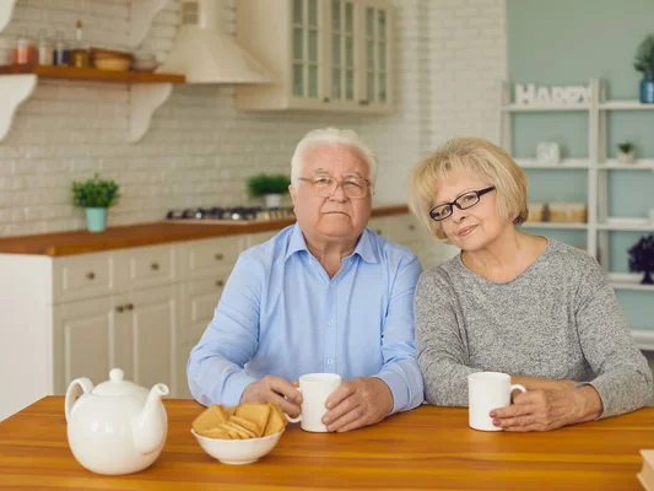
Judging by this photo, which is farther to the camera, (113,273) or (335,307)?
(113,273)

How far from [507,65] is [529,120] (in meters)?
0.46

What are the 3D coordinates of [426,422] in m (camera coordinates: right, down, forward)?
(0.20, 0.36, 2.03)

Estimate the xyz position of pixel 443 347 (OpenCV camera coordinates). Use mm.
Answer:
(262, 230, 2275)

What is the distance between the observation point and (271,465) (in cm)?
176

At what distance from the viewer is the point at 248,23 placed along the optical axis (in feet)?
21.5

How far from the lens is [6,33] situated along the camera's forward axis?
192 inches

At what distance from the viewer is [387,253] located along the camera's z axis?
8.30 ft

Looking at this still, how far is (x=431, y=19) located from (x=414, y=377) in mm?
5998

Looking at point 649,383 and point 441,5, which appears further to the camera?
point 441,5

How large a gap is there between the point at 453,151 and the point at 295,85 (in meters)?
4.30

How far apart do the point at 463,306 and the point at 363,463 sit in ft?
2.32

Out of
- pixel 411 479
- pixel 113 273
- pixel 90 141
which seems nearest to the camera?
pixel 411 479

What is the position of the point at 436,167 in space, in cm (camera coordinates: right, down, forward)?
(26, -18, 239)

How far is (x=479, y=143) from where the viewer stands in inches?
94.1

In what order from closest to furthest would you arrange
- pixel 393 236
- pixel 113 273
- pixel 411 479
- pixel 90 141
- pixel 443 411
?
pixel 411 479
pixel 443 411
pixel 113 273
pixel 90 141
pixel 393 236

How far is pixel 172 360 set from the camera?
5033mm

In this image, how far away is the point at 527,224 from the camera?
23.9 ft

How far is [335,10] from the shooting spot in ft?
22.9

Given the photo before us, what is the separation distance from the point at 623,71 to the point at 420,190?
5.18 meters

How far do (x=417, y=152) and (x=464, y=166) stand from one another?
216 inches

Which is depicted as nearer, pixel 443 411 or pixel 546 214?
pixel 443 411

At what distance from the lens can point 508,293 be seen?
2.35 m
